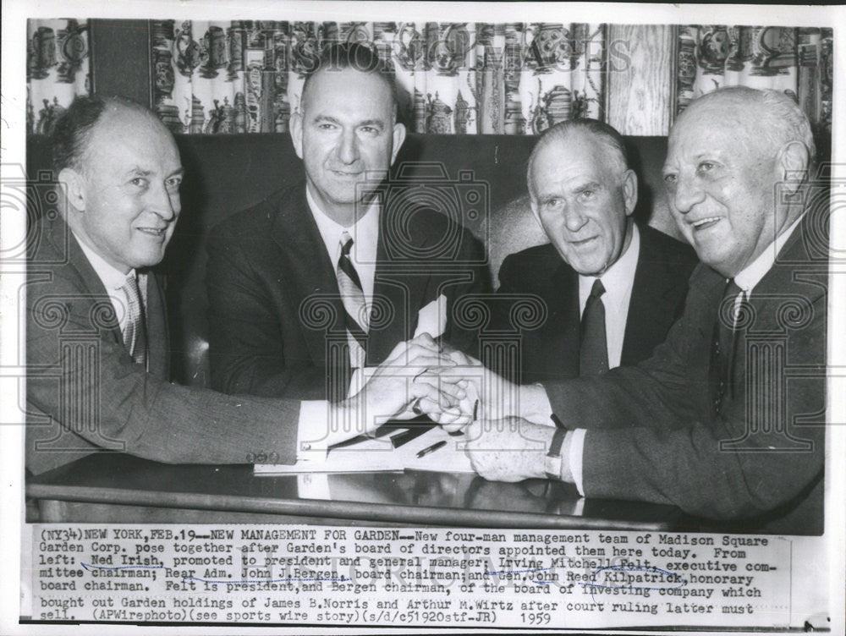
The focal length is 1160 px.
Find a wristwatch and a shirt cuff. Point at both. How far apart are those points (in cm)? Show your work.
Wristwatch: pixel (555, 452), depth ≈ 140.0 cm
Shirt cuff: pixel (577, 457), depth ≈ 139.0 cm
Offset in the image plane ≈ 2.6 cm
Depth offset = 140.0 - 139.0 = 1.0 cm
Straight-line distance = sqrt(offset in the image plane^2 + depth offset^2) = sqrt(2.6^2 + 1.0^2) = 2.8 cm
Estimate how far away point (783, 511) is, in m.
1.426
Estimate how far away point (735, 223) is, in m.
1.424
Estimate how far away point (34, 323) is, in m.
1.434
